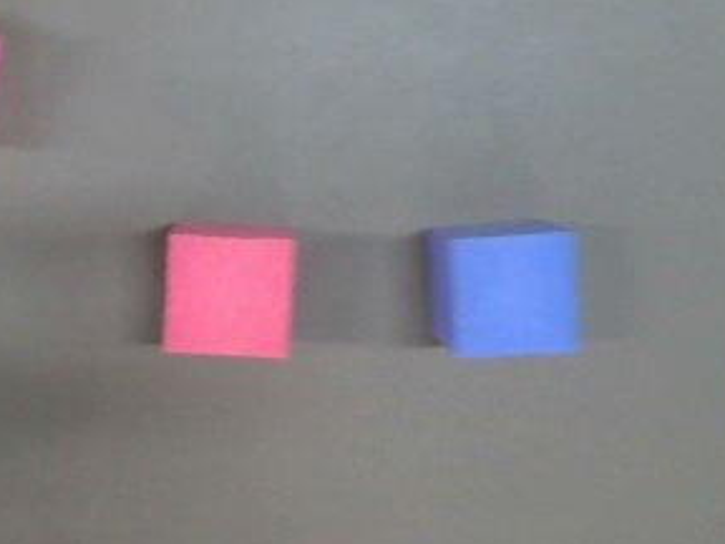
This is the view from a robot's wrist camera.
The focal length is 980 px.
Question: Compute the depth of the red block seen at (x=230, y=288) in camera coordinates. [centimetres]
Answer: Looks like 47.7 centimetres.

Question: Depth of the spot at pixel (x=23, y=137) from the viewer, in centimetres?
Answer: Close to 50.9 centimetres.

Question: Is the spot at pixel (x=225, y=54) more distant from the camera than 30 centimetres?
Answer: Yep

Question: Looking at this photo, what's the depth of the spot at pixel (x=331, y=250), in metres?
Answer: That's 0.541 metres.

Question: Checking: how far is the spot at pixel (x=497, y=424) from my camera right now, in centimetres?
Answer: 56.8 centimetres, roughly.

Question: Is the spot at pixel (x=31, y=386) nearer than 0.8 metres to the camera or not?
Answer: Yep

